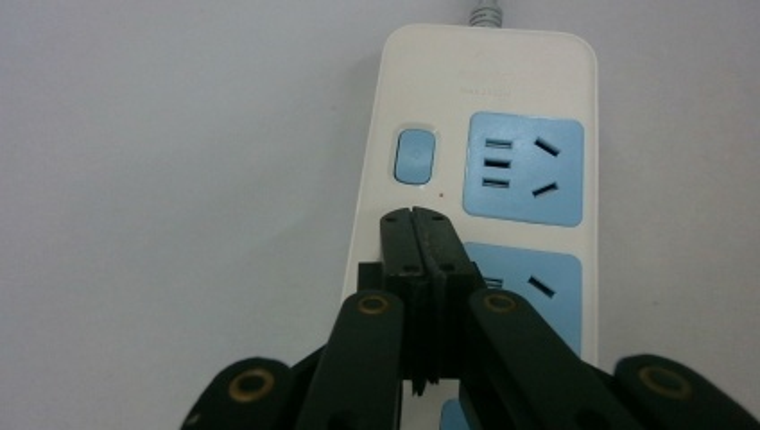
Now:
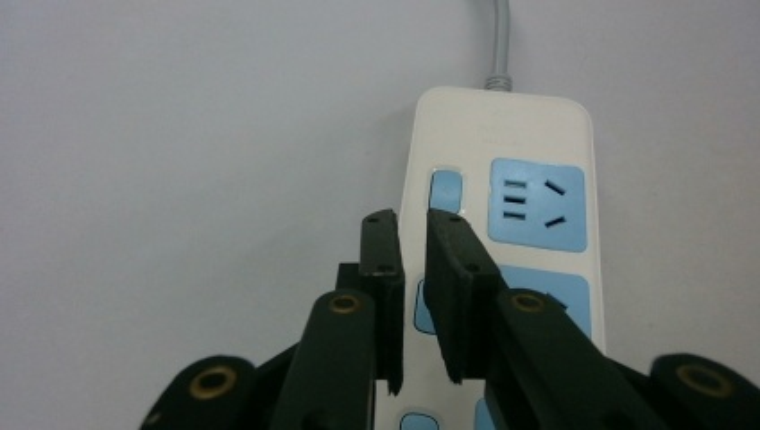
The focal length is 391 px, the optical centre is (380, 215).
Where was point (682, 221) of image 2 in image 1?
[701, 180]
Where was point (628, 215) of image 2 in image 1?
[637, 175]
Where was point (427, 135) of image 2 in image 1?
[394, 86]
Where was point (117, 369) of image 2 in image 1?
[65, 359]
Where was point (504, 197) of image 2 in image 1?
[484, 161]
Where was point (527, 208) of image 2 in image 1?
[512, 174]
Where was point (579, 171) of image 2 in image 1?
[579, 125]
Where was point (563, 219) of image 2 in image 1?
[555, 186]
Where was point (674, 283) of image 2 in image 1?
[687, 254]
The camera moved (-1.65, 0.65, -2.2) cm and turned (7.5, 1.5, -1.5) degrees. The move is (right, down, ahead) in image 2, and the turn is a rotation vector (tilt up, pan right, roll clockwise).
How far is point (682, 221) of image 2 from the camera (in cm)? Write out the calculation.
Same point in image 1: (701, 180)
Lens distortion: small
Corrected for the turn = (701, 180) rotated by (-7.5, -1.5, 1.5) degrees = (684, 240)
Disparity in y = 240 - 221 = 19 px
Pixels from centre = 240 - 215 = 25 px
Depth = (focal length * move down - pixels from centre * move ahead) / disparity = (391 * 0.65 - 25 * (-2.2)) / 19 = (254.15 - (-55)) / 19 = 309.15 / 19 = 16.3 cm
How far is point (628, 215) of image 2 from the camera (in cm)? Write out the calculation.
Same point in image 1: (637, 175)
Lens distortion: small
Corrected for the turn = (637, 175) rotated by (-7.5, -1.5, 1.5) degrees = (622, 233)
Disparity in y = 233 - 215 = 18 px
Pixels from centre = 233 - 215 = 18 px
Depth = (focal length * move down - pixels from centre * move ahead) / disparity = (391 * 0.65 - 18 * (-2.2)) / 18 = (254.15 - (-39.6)) / 18 = 293.75 / 18 = 16.3 cm
